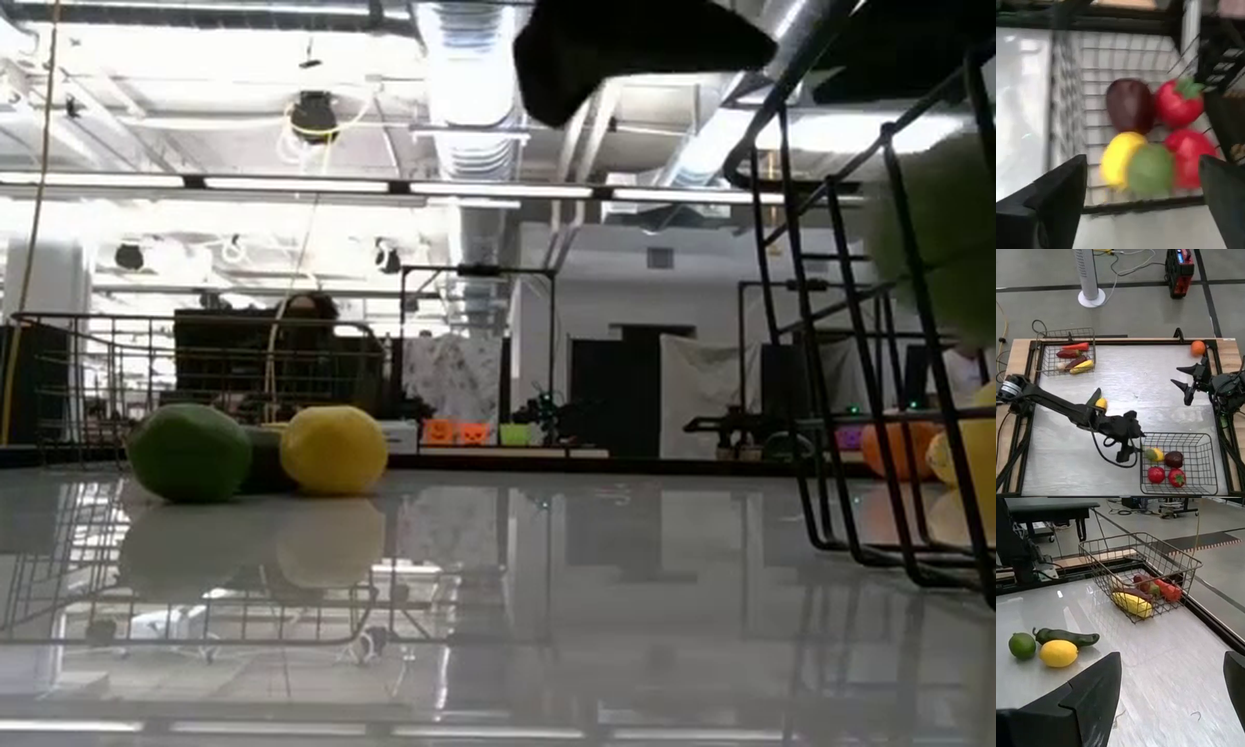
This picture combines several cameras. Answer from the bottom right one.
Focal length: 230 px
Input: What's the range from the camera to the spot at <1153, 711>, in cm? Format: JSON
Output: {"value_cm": 38.2}
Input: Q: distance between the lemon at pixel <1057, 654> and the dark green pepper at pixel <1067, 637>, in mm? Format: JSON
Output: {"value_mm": 52}
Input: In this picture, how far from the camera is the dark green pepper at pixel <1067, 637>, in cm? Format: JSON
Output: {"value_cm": 48.6}
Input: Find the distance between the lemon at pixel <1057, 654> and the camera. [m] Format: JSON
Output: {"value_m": 0.443}
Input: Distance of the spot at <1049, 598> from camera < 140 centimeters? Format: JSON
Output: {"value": true}
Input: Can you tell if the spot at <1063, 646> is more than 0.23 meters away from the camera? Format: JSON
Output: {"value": true}
